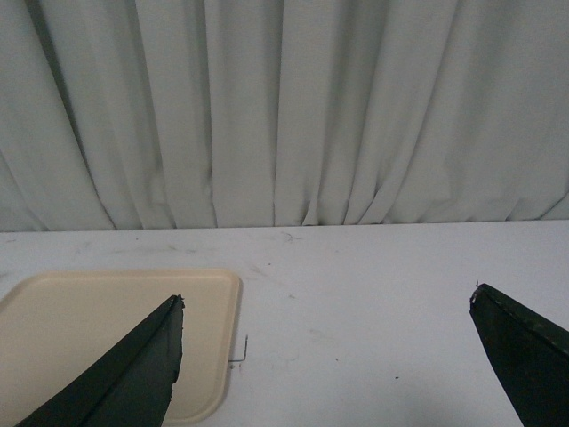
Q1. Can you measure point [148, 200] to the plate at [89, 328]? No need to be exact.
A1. 22 cm.

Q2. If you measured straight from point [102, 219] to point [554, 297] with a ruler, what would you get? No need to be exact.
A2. 70 cm.

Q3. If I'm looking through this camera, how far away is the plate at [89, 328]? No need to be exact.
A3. 43 cm.

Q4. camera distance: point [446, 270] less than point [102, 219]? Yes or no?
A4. Yes.

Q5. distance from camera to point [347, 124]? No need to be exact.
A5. 52 cm.

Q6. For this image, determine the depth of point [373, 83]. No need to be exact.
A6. 48 cm.

